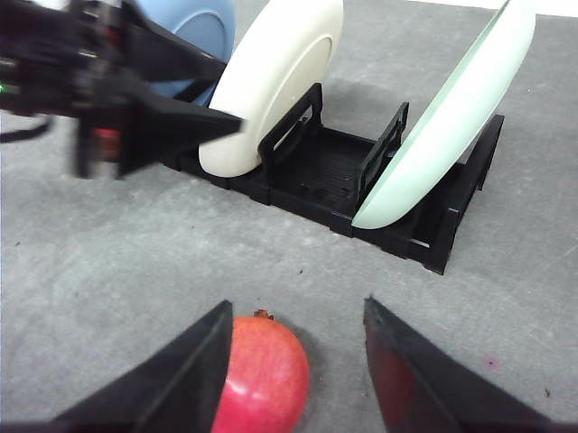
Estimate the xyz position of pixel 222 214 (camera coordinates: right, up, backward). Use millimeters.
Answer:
(-75, 1, -412)

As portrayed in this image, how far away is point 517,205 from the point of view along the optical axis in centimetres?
37.4

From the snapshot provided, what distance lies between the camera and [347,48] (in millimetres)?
591

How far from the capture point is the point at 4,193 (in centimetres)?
47.2

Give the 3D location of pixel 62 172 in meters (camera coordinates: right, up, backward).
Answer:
(-0.276, 0.050, -0.484)

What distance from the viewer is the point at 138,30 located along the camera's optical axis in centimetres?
30.5

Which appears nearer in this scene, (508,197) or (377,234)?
(377,234)

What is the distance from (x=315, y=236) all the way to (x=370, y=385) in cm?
13.9

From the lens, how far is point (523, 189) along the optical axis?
0.385 meters

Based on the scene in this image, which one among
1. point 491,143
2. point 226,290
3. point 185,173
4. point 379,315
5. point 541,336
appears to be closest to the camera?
point 379,315

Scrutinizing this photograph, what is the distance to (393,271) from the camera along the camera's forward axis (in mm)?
346

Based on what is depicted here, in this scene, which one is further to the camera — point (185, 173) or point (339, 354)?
point (185, 173)

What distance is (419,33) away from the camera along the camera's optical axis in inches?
23.30

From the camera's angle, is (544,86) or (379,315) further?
(544,86)

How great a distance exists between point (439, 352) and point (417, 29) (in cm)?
60.9

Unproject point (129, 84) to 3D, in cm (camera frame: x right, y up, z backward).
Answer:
(-10.0, 7.8, -24.5)

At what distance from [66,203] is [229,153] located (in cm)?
23.1

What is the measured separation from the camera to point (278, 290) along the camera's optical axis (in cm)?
34.7

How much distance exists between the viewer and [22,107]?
9.58 inches

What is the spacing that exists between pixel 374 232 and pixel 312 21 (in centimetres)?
17.6

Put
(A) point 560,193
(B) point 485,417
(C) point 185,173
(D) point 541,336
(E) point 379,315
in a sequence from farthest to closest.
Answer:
(C) point 185,173
(A) point 560,193
(D) point 541,336
(E) point 379,315
(B) point 485,417

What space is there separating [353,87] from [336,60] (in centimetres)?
7.3

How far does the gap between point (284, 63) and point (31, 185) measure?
0.354 metres
